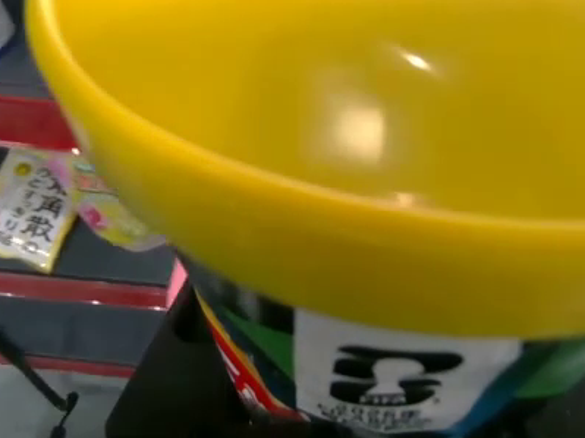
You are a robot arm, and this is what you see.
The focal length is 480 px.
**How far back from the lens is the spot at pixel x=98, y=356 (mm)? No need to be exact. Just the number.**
1057

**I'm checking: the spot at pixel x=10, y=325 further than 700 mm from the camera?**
Yes

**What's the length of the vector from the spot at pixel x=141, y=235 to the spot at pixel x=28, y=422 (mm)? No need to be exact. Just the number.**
679

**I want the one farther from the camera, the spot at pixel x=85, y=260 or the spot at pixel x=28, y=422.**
spot at pixel x=28, y=422

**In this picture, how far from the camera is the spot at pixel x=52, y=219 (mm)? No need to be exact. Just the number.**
722

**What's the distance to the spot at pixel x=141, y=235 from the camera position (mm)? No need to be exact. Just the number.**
689

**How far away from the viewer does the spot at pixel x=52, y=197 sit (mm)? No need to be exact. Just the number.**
735

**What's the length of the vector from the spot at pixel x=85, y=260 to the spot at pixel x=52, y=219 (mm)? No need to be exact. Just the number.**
79

